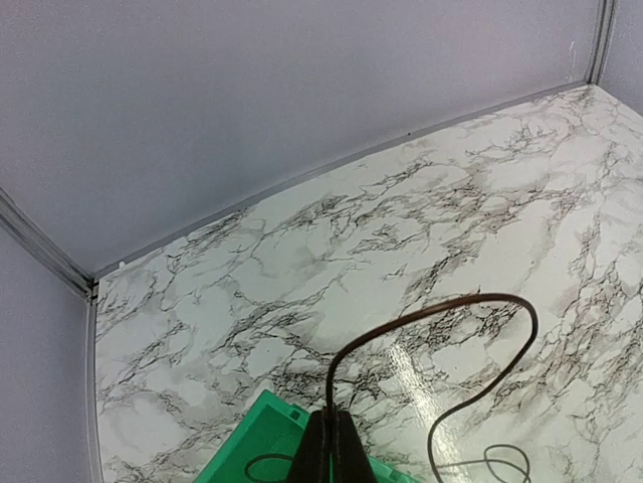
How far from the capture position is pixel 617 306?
290mm

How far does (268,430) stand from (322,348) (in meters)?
0.109

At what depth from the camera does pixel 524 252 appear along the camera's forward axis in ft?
1.191

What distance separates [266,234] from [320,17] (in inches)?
11.97

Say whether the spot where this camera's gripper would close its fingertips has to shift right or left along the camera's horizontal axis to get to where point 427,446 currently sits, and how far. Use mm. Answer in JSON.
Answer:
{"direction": "right", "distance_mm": 91}

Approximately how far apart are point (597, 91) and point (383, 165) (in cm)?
56.5

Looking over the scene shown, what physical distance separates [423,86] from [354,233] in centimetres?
28.0

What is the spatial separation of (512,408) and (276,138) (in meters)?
0.456

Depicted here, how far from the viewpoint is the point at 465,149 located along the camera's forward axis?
49.0 centimetres

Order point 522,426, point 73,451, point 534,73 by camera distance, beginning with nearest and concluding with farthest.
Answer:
1. point 522,426
2. point 73,451
3. point 534,73

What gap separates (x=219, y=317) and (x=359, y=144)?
34.5 cm

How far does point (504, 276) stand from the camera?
352 millimetres

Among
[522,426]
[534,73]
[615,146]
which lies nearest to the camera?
[522,426]

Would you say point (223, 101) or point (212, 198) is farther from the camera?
point (212, 198)

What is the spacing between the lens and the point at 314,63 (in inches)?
16.27

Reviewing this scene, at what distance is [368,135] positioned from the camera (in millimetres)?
532

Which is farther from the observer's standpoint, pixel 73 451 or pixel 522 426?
pixel 73 451

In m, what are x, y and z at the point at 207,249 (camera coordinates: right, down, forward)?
(-0.176, 0.001, 0.476)

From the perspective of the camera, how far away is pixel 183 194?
0.489 metres

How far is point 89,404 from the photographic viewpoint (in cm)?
38.5

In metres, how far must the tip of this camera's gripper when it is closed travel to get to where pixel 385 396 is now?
0.238

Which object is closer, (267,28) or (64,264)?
(267,28)

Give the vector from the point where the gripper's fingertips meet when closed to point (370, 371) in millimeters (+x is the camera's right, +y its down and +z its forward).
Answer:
(42, 71, 233)

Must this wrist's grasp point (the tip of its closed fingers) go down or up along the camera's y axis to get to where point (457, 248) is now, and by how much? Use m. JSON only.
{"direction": "up", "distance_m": 0.053}

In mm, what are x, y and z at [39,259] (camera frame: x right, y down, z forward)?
(-481, 18, 425)

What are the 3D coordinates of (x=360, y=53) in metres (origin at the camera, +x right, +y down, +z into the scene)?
(0.046, -0.272, 0.422)

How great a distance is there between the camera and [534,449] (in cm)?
23.7
